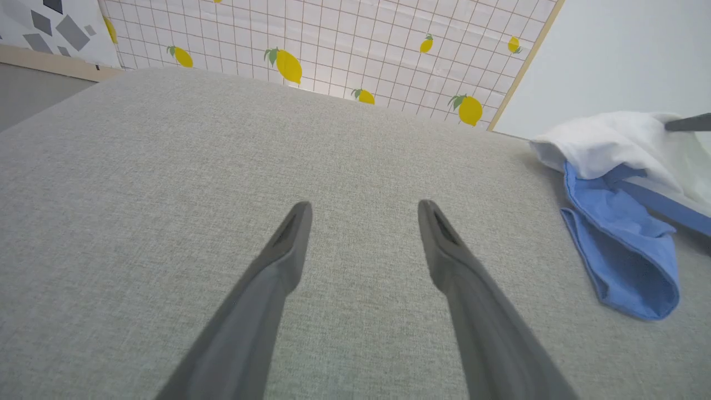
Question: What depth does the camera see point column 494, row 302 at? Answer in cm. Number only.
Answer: 6.4

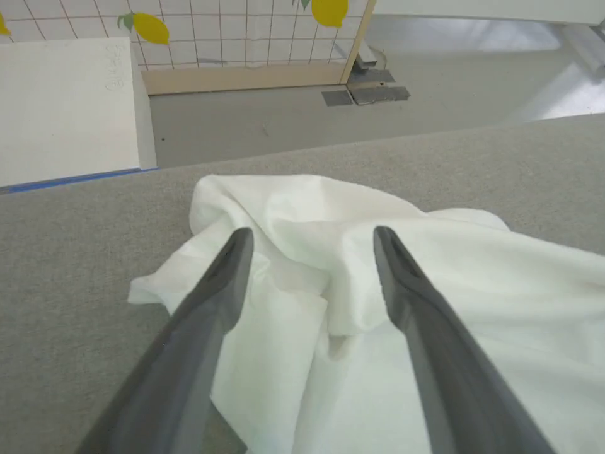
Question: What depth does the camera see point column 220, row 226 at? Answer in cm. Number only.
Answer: 16.2

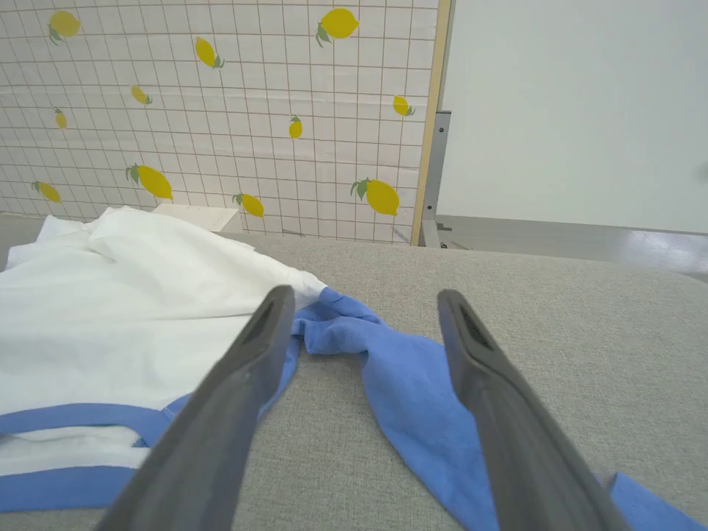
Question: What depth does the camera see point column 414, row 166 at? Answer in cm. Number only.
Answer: 82.5

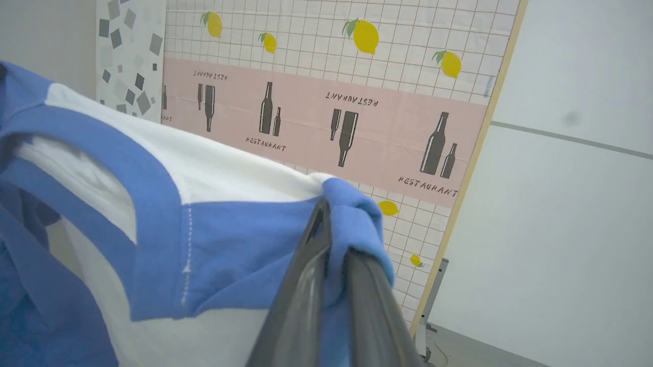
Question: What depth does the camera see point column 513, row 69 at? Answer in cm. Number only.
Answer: 78.0

